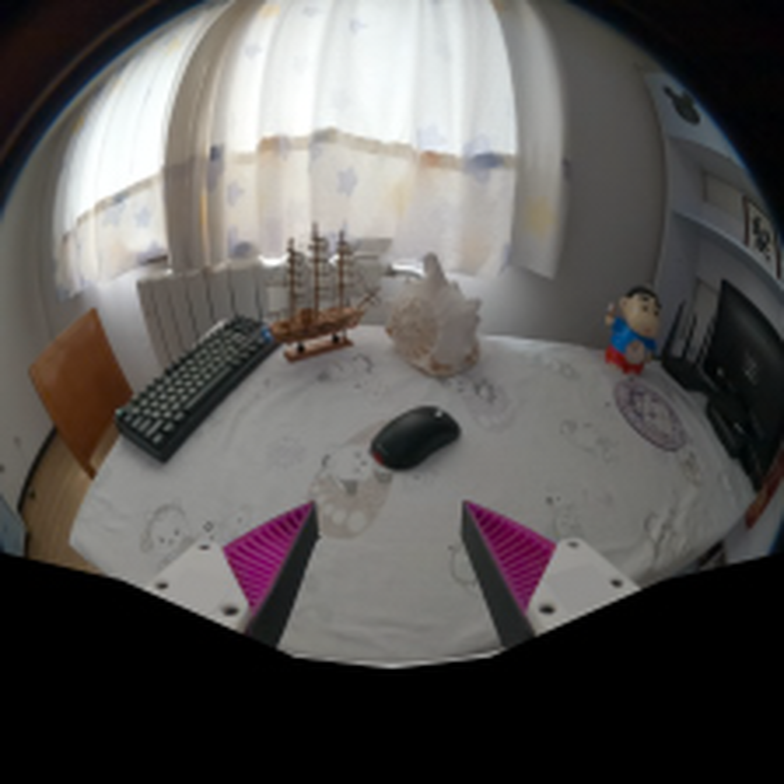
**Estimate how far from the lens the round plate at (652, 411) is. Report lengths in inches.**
18.9 inches

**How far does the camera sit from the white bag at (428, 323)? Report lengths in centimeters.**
50.5 centimeters

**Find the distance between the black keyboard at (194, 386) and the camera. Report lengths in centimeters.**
39.5 centimeters

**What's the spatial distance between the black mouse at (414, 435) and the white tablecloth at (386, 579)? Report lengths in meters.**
0.175 meters

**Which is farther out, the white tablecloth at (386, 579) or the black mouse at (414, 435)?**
the black mouse

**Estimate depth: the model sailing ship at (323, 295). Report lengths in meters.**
0.496 meters

